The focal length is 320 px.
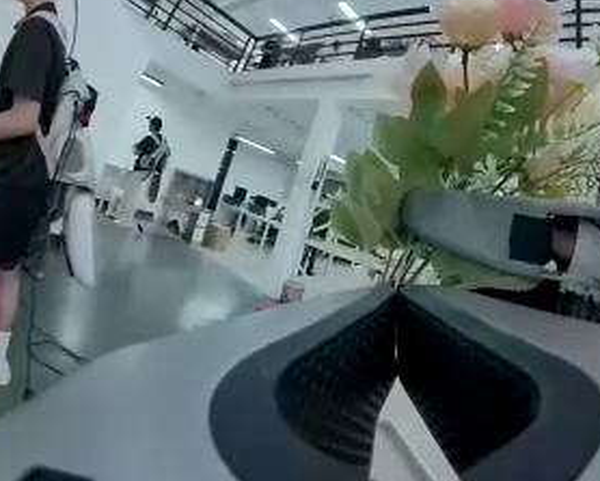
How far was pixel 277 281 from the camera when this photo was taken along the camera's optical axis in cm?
385.9

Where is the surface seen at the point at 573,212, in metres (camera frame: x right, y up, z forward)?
(0.106, 0.004, 0.101)

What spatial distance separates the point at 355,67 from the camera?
337.8cm

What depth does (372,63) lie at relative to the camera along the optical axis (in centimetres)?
322.0

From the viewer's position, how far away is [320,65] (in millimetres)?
3732

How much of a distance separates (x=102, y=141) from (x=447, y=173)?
11.573 feet

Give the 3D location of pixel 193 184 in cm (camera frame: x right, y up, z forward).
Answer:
(-213.3, 102.8, 659.0)

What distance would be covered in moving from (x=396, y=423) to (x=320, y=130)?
3.498 metres

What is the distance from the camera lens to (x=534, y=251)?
0.113 meters

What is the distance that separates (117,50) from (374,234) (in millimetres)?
3568

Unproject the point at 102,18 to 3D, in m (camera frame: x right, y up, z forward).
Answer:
(-1.980, 1.846, 2.497)

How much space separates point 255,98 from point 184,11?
1.957 metres

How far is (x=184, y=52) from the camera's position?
4.598 metres

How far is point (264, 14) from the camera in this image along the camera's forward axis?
7.250 m

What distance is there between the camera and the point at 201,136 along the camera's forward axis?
253.82 inches

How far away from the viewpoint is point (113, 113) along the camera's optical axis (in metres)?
2.940
